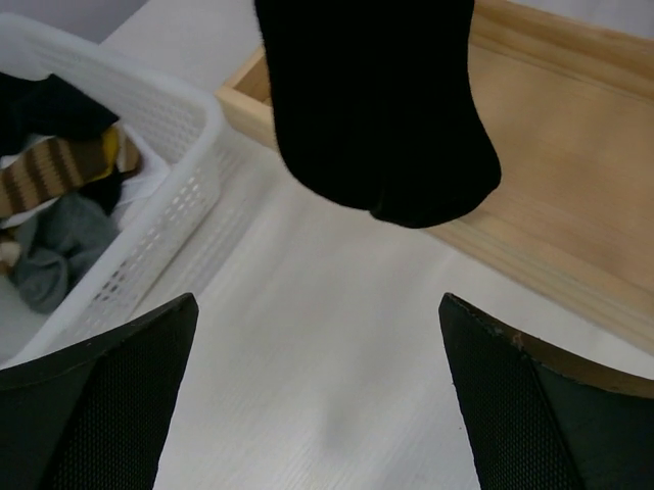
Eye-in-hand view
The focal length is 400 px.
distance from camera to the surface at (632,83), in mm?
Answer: Estimated at 362 mm.
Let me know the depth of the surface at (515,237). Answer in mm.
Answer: The surface at (515,237) sits about 287 mm away.
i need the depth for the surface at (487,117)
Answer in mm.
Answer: Depth: 388 mm.
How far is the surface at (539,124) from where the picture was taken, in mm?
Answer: About 376 mm.
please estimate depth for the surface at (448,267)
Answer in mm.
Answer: Looks like 338 mm.
